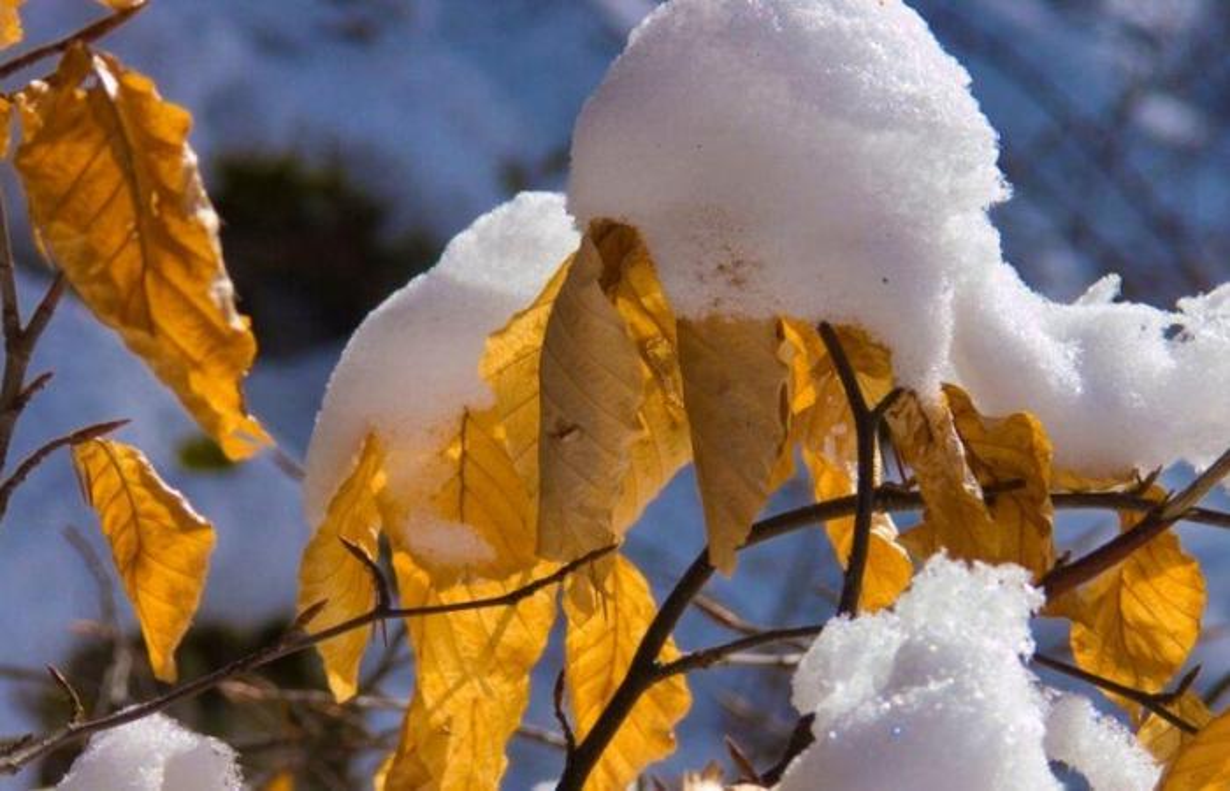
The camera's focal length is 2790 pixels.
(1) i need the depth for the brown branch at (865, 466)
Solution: 49.1 cm.
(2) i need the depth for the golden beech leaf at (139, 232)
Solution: 44.9 cm.
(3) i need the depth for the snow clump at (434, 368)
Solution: 57.9 cm.
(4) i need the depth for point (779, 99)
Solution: 51.4 cm.
